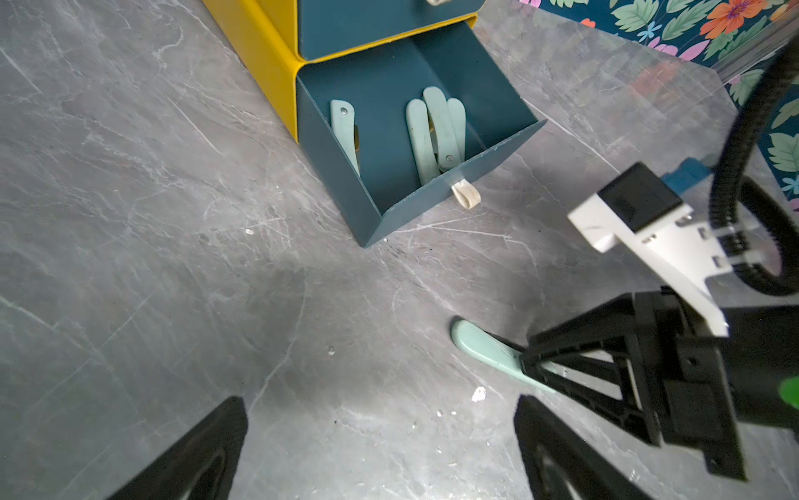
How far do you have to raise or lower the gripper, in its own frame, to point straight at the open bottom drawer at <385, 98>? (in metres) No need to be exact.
up 0.09 metres
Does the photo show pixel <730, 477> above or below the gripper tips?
below
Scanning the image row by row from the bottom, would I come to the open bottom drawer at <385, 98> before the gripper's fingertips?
no
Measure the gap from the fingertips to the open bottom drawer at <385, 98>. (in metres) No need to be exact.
0.27 metres
